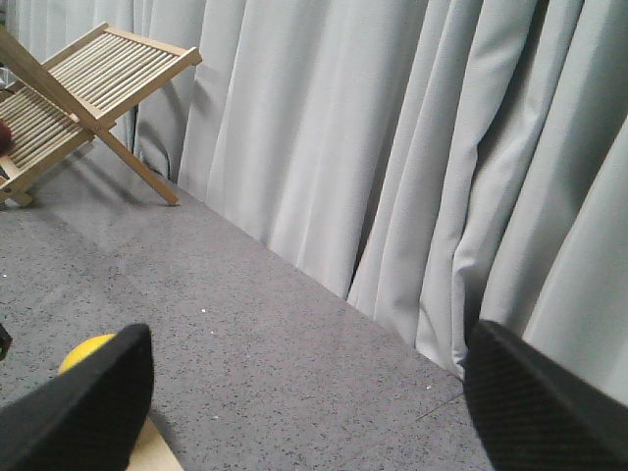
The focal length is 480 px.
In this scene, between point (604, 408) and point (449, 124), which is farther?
point (449, 124)

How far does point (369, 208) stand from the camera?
2.148 ft

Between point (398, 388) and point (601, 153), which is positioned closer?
point (601, 153)

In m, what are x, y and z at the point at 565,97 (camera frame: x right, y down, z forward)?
(0.218, -0.112, 0.427)

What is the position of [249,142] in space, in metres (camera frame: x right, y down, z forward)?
(-0.111, -0.135, 0.788)

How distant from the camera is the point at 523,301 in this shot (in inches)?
19.04

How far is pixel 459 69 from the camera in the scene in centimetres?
51.0

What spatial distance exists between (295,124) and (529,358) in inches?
27.43

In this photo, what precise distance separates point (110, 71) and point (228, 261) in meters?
0.444

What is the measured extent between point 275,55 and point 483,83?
14.08 inches

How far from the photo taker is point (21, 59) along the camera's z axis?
0.658 m

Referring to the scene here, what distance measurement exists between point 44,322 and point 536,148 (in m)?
0.507

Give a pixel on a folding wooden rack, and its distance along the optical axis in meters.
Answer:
[88,88], 0.861 meters

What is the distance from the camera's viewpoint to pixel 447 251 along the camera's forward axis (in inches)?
20.57

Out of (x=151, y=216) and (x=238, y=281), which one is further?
(x=151, y=216)

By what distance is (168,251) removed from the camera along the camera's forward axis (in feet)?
2.272

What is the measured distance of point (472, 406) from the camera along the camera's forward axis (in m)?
0.114

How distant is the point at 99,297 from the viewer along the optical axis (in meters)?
0.546
